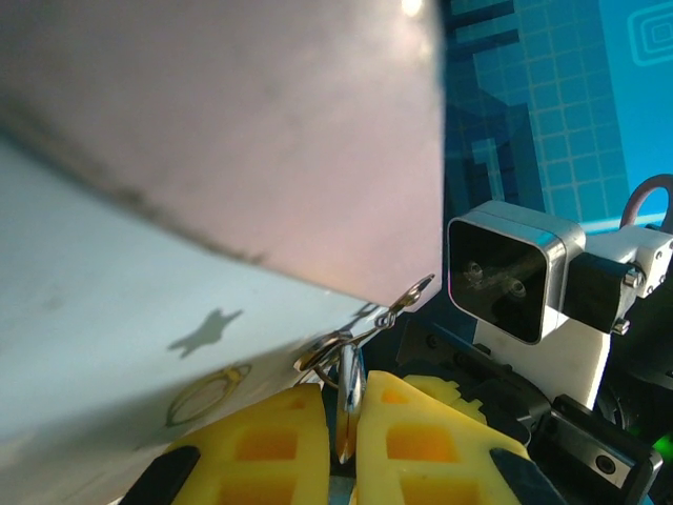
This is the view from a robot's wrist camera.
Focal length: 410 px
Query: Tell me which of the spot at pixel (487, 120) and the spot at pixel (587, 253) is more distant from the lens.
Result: spot at pixel (487, 120)
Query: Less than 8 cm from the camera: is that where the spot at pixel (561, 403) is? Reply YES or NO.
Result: NO
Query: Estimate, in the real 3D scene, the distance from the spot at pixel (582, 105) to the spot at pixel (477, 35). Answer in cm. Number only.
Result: 18
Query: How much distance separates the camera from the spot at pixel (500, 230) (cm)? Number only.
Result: 14
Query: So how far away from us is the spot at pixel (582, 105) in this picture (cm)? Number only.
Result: 58
